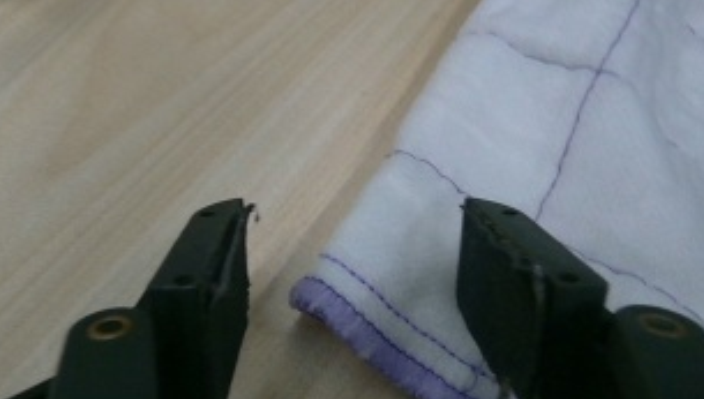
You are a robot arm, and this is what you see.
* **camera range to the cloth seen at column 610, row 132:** 13 centimetres
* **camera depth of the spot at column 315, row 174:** 13 centimetres
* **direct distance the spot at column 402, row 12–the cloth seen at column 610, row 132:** 7 centimetres
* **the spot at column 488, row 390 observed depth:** 11 centimetres
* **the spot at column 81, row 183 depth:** 12 centimetres
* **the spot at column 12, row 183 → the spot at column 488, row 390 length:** 12 centimetres
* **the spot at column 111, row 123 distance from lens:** 13 centimetres
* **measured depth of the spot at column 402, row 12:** 16 centimetres
